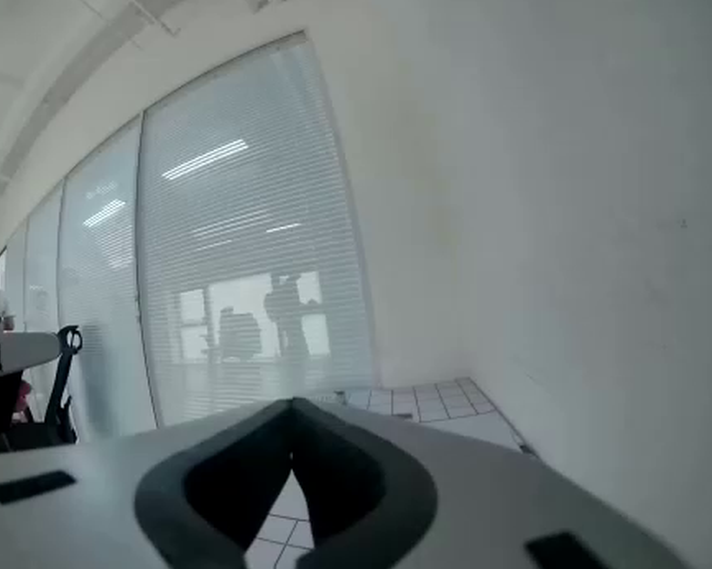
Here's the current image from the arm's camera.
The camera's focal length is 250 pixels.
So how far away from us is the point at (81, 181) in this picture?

Roughly 99.1 centimeters.

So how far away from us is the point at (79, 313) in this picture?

Roughly 94.8 centimeters.

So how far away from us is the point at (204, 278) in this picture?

Roughly 88.0 centimeters.

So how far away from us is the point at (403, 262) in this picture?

Roughly 79.0 centimeters.

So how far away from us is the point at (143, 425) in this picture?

Roughly 87.1 centimeters.

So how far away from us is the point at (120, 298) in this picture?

Roughly 90.2 centimeters.

